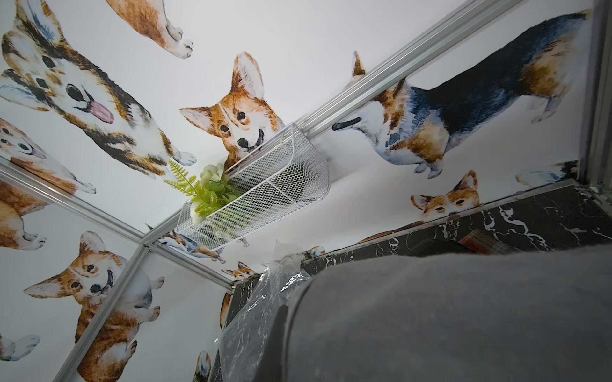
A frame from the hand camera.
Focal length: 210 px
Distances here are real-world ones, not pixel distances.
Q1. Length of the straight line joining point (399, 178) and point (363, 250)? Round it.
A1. My estimate is 26 cm.

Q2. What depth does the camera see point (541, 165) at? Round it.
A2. Close to 46 cm.

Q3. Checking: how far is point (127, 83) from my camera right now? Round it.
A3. About 43 cm from the camera.

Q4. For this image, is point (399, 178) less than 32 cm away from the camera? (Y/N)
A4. N

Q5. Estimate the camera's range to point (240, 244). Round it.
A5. Around 83 cm.

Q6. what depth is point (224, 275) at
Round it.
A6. Roughly 102 cm.

